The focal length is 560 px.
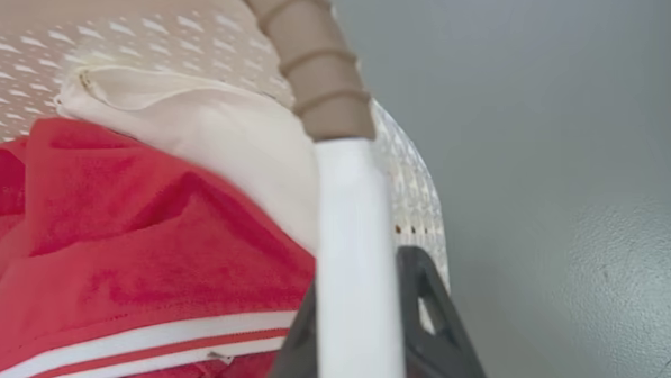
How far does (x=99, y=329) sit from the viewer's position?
0.169 metres

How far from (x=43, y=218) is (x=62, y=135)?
3.1 centimetres

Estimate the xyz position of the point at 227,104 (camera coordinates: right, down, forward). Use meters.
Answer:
(-0.035, -0.027, 0.179)

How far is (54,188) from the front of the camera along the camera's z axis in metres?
0.192

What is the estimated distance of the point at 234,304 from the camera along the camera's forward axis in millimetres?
170

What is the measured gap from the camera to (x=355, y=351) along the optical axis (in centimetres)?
6.8

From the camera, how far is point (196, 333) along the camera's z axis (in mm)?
168

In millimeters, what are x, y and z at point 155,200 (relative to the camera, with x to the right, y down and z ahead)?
(-60, 4, 183)

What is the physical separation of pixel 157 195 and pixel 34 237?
0.159ft

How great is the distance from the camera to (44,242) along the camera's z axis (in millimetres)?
189

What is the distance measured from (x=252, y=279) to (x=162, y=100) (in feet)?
0.226

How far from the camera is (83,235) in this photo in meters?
0.187

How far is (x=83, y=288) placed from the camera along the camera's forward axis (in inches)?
6.76

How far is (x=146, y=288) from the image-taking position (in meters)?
0.170

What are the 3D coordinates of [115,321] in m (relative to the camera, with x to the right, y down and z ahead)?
(-0.068, 0.041, 0.169)
